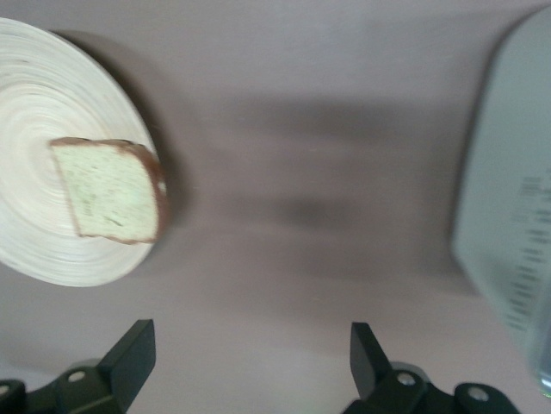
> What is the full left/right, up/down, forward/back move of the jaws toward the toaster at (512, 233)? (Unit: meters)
0.173 meters right, then 0.035 meters up, then 0.066 meters forward
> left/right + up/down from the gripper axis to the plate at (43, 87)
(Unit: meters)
0.236 meters left, then 0.165 meters up
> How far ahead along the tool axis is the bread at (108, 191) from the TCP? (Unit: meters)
0.206 meters
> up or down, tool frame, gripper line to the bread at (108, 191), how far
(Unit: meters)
0.055 meters up
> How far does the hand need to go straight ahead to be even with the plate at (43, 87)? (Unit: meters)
0.209 meters
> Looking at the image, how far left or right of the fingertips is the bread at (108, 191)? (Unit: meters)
0.172 meters left
